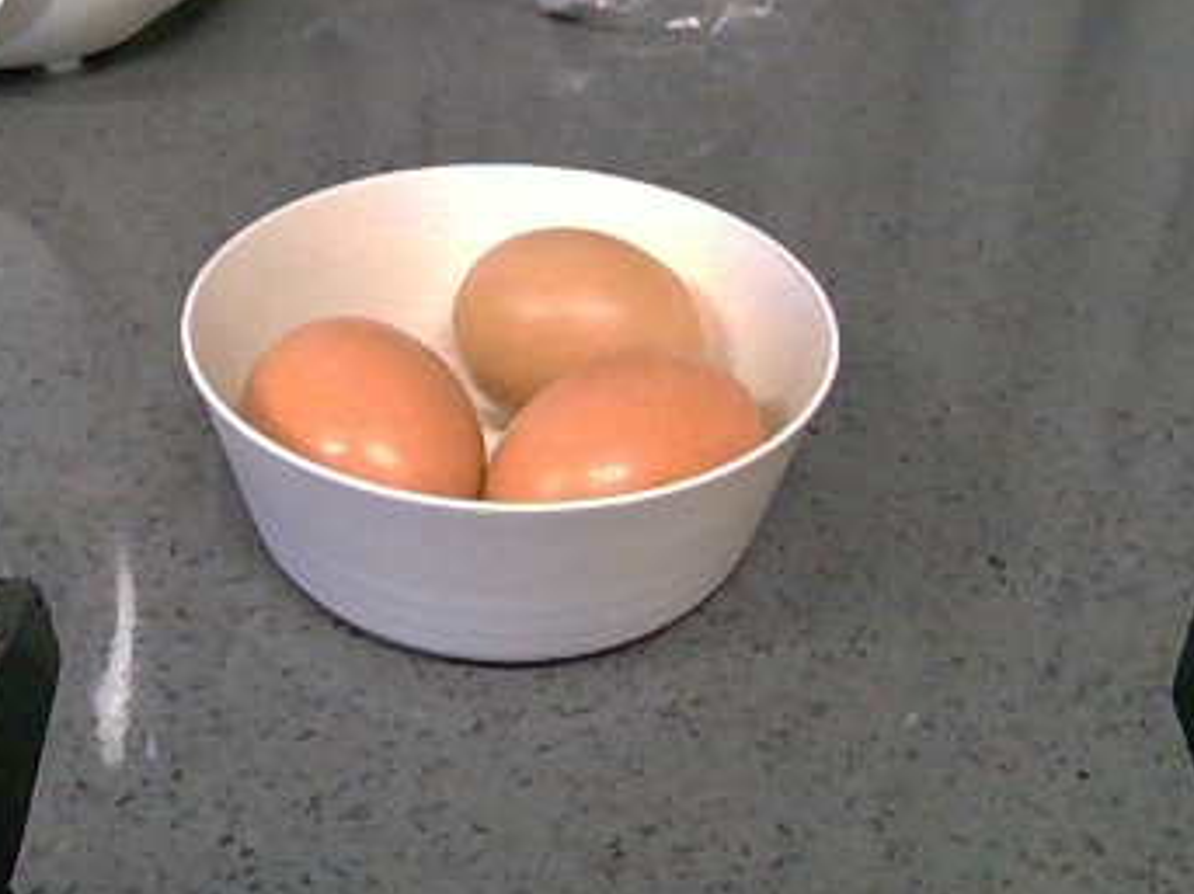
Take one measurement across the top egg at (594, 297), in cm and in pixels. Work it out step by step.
Actual size: about 4.7 cm
Opposite edges: (453, 340), (673, 274)
Size in the image = sqrt((673 - 453)^2 + (340 - 274)^2) = 230 px
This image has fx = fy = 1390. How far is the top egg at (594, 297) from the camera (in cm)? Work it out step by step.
Distance = focal length * actual size / size in the image = 1390 * 4.7 / 230 = 28.4 cm
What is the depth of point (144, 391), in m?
0.312
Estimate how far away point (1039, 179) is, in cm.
42.1
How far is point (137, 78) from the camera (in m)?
0.474
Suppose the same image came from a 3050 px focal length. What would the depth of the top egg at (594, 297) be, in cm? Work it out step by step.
Distance = focal length * actual size / size in the image = 3050 * 4.7 / 230 = 62.3 cm
